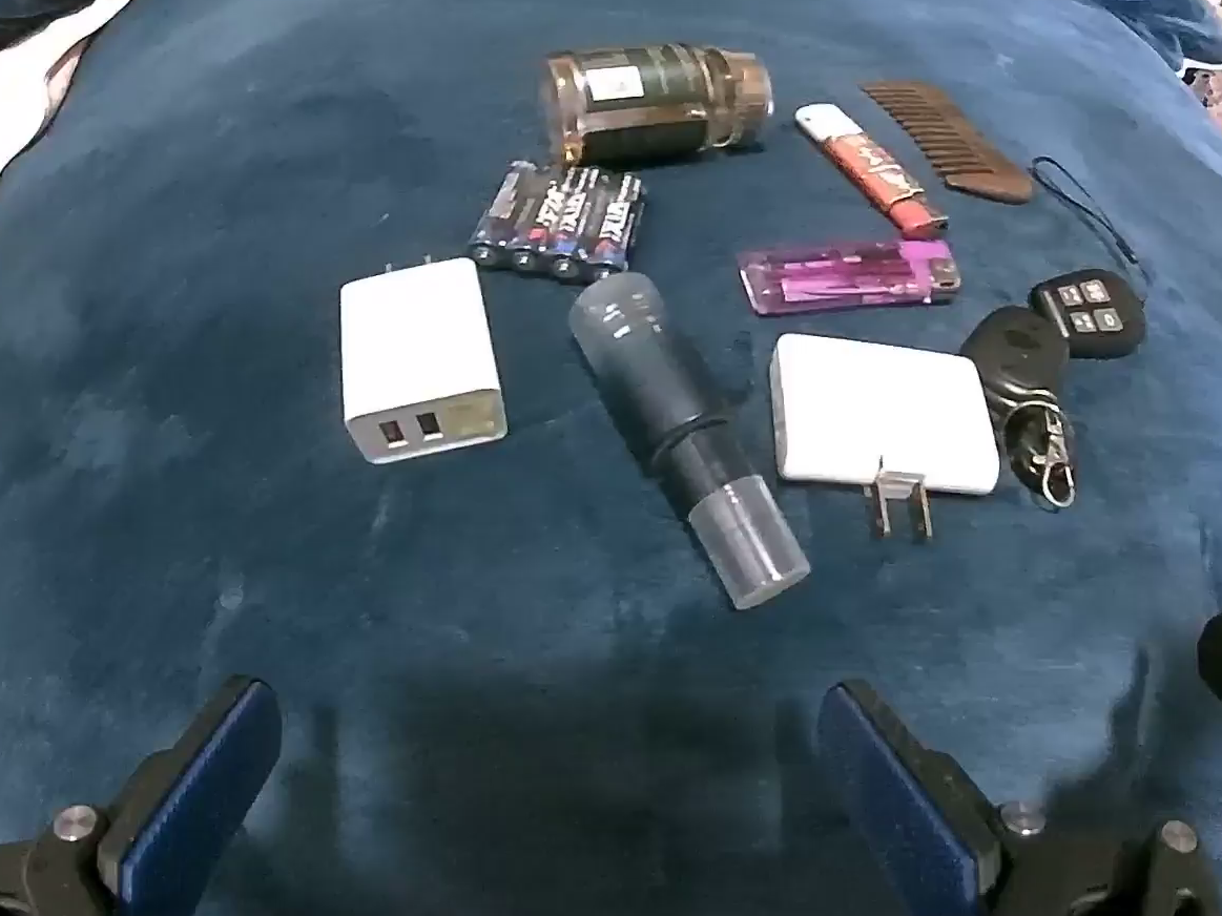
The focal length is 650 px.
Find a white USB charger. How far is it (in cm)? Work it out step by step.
Position in the image: (417, 359)
Edges: (341, 376), (492, 346)
Size in the image = √((492 - 341)² + (376 - 346)²) = 154 px
True size ≈ 4.0 cm
Distance from the camera = focal length × true size / size in the image = 650 × 4.0 / 154 = 16.9 cm
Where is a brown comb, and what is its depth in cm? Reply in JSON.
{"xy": [946, 142], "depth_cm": 22.1}
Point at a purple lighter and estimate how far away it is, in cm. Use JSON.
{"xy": [847, 274], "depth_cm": 18.4}
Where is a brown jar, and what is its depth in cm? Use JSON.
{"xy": [654, 104], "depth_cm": 19.5}
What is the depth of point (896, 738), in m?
0.086
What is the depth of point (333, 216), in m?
0.210
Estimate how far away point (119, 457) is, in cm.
17.4
